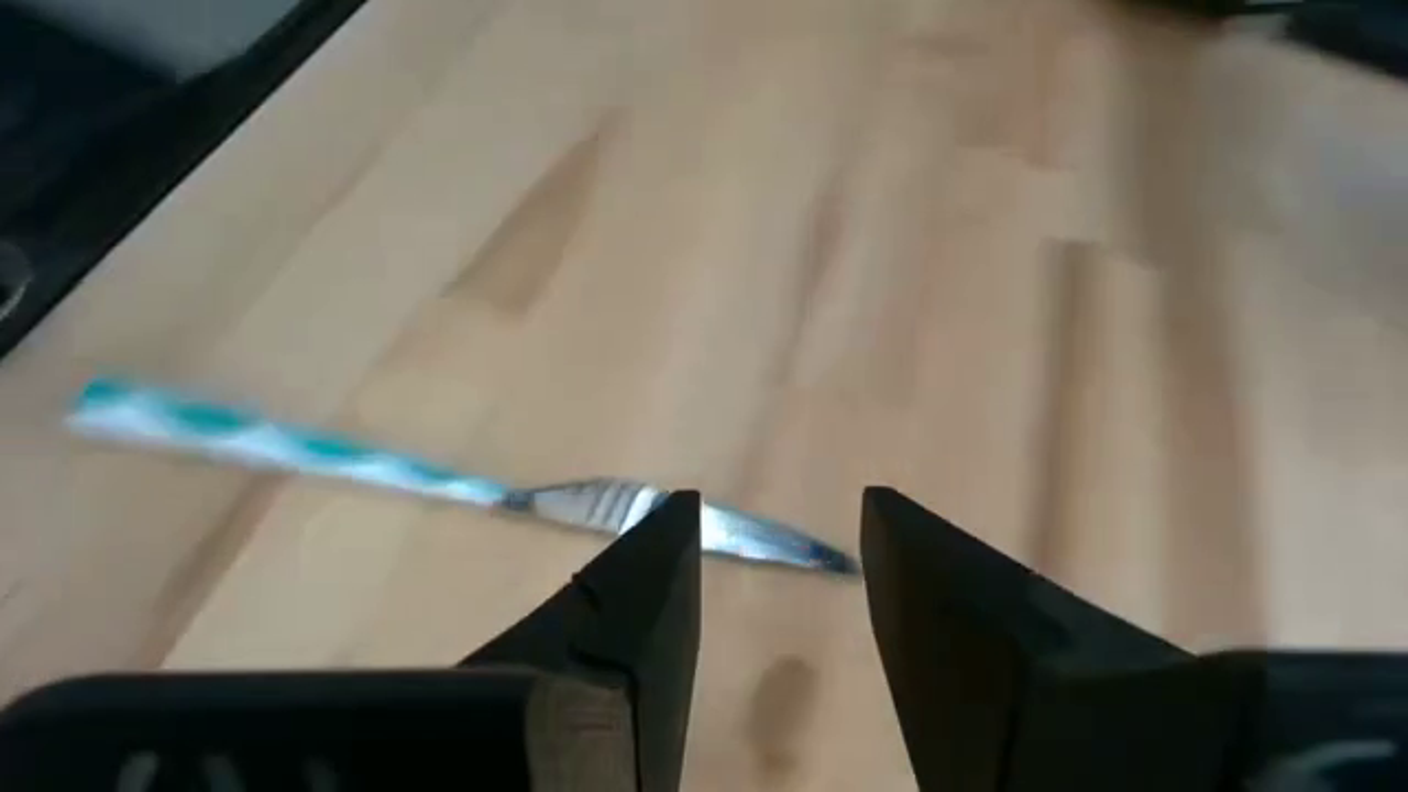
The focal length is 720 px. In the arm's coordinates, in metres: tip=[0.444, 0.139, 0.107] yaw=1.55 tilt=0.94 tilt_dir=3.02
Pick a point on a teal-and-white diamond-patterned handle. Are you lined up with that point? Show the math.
Teal-and-white diamond-patterned handle: at (148, 416)
Going straight down, the gripper lands at: (699, 669)
Gap right in the image ≈ -0.165 m
Gap up in the image ≈ 0.063 m
Image right, in the arm's axes = (cos(yaw), sin(yaw)) = (cos(1.55), sin(1.55)) = (0.021, 1.000)
Image up, in the arm's axes = (-sin(yaw), cos(yaw)) = (-1.000, 0.021)
Move = gap right × image right + gap up × image up = -0.165 × (0.021, 1.000) + 0.063 × (-1.000, 0.021) = (-0.066, -0.164) m
Goal = tip + move = (0.444, 0.139) + (-0.066, -0.164) = (0.378, -0.025) m
Length of the move = √((-0.066)² + (-0.164)²) = 0.177 m
Lined up (within 0.02 m)? 0.177 ≥ 0.02, so no
